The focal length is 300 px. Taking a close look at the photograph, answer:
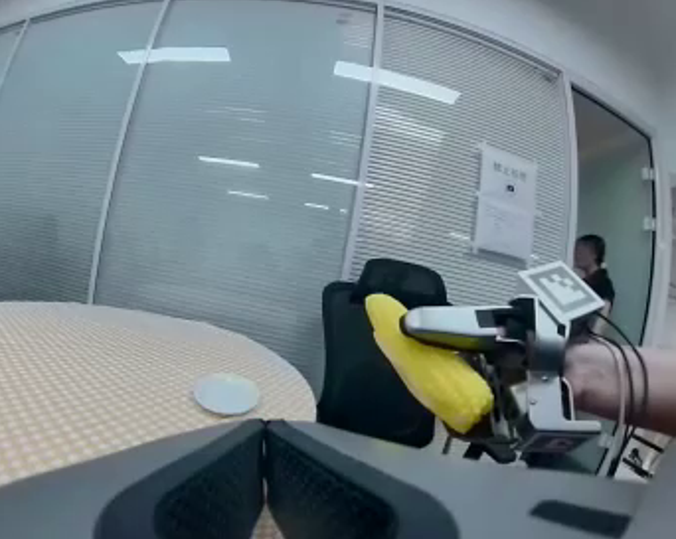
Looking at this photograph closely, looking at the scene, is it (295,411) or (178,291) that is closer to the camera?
(295,411)

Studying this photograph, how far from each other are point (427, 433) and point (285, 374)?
69.7cm

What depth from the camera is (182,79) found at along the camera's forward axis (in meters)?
1.117

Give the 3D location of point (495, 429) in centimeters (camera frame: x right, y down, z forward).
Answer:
(14.3, 13.5, 24.2)

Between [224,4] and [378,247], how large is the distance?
143.7cm

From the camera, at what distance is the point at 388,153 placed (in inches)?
50.05

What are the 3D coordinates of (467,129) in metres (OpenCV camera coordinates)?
(0.622, -0.640, 1.341)

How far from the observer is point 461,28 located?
1.350 metres

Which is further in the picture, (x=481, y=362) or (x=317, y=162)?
(x=317, y=162)

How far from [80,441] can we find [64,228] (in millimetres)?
1282

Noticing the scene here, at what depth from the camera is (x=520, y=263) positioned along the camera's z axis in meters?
1.378

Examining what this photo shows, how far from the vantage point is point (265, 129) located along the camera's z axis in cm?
118.1

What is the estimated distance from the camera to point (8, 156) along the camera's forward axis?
3.042 ft

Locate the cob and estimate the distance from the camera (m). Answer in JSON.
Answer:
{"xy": [429, 364], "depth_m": 0.246}

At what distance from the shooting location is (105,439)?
277mm

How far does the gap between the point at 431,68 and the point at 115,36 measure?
5.314 ft

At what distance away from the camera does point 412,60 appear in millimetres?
1305

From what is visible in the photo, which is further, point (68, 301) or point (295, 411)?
point (68, 301)
